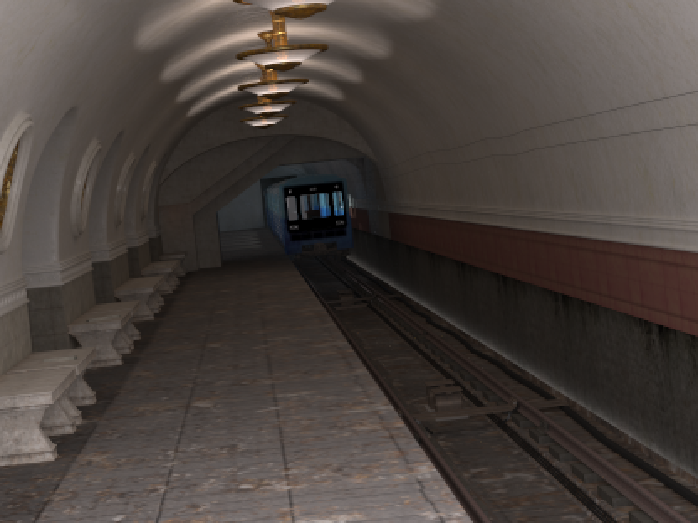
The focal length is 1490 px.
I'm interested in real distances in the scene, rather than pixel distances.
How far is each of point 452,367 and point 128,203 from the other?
9.51 metres

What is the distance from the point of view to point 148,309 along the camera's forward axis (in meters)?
22.8

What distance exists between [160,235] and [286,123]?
4.24m

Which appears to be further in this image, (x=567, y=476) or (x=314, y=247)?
(x=314, y=247)

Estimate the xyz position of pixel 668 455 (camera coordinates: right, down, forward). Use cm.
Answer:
(285, 173, 1364)

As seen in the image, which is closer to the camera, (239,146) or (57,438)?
(57,438)

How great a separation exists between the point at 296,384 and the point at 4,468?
3.63 meters

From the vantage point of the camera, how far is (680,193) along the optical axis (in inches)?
468

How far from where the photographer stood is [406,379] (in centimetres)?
2171

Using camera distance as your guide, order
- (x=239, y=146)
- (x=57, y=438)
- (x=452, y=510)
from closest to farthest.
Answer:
(x=452, y=510)
(x=57, y=438)
(x=239, y=146)

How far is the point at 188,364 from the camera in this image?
16.1 metres

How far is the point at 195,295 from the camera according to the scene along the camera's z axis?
27285 mm

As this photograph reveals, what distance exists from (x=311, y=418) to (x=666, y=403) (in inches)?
143

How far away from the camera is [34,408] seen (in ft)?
35.2

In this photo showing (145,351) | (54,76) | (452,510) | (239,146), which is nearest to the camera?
(452,510)

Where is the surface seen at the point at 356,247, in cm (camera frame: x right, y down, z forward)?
(24, -48, 4959)

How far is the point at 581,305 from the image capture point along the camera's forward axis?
1650cm

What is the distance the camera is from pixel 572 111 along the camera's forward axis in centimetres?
1443

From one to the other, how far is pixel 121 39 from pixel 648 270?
5.55 metres

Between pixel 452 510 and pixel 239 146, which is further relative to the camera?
pixel 239 146

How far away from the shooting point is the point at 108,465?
408 inches

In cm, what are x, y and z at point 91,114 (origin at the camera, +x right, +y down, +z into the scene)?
(-290, -165, 1659)

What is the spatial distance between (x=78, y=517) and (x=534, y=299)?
11238mm
